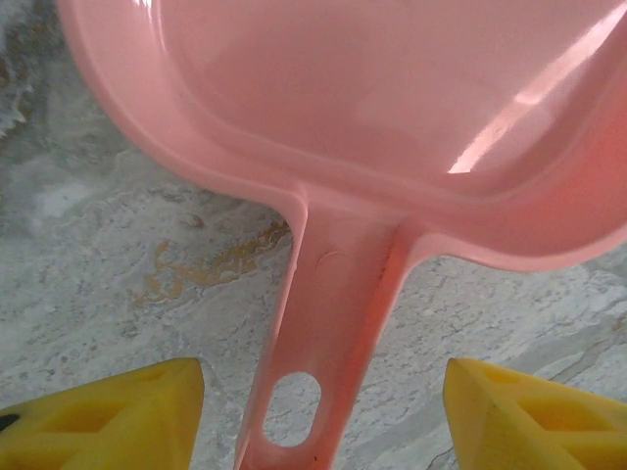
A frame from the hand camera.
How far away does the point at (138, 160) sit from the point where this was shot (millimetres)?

110

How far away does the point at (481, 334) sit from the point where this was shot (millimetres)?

136

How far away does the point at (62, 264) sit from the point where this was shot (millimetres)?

121

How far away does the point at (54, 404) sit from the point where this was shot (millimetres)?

66

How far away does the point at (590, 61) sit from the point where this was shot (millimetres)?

104

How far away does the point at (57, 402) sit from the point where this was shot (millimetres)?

66

